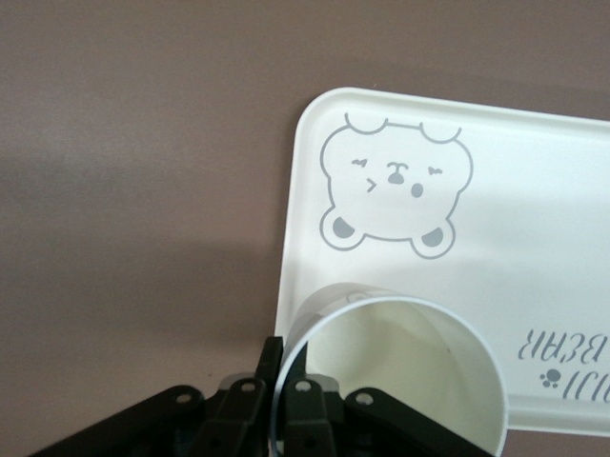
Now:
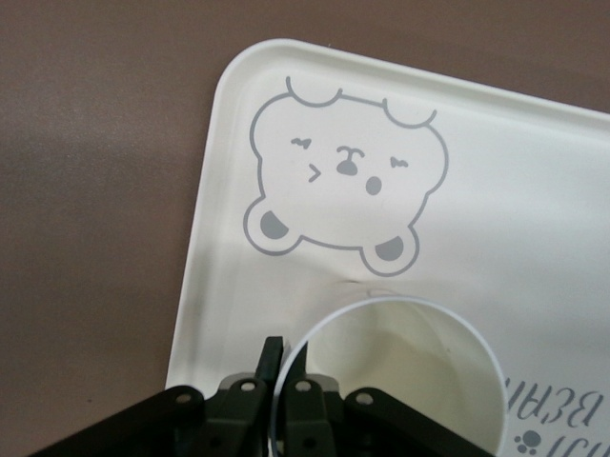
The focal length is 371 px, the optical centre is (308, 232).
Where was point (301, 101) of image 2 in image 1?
[357, 131]
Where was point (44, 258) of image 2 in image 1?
[168, 269]
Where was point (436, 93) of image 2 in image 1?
[459, 115]
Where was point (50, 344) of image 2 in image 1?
[178, 334]
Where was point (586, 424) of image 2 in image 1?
[595, 360]
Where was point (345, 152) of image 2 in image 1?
[393, 167]
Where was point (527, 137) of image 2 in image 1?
[533, 141]
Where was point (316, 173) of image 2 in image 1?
[373, 185]
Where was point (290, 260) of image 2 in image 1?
[357, 253]
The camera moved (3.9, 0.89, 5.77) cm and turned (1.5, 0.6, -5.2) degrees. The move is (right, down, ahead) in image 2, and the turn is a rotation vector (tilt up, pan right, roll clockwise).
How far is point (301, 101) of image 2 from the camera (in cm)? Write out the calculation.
Match in image 1: (357, 131)
Lens distortion: small
Corrected for the turn = (357, 131) rotated by (-1.5, -0.6, 5.2) degrees = (361, 146)
Disparity in x = 361 − 301 = 60 px
Pixels from centre = 361 − 308 = 53 px
Depth = (focal length × move right − pixels from centre × move ahead) ÷ disparity = (371 × 3.9 − 53 × 5.77) ÷ 60 = (1446.9 − 305.81) ÷ 60 = 1141.09 ÷ 60 = 19.0 cm
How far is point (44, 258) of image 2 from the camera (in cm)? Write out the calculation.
Match in image 1: (168, 269)
Lens distortion: small
Corrected for the turn = (168, 269) rotated by (-1.5, -0.6, 5.2) degrees = (160, 266)
Disparity in x = 160 − 44 = 116 px
Pixels from centre = 160 − 308 = -148 px
Depth = (focal length × move right − pixels from centre × move ahead) ÷ disparity = (371 × 3.9 − (-148) × 5.77) ÷ 116 = (1446.9 − (-853.96)) ÷ 116 = 2300.86 ÷ 116 = 19.8 cm
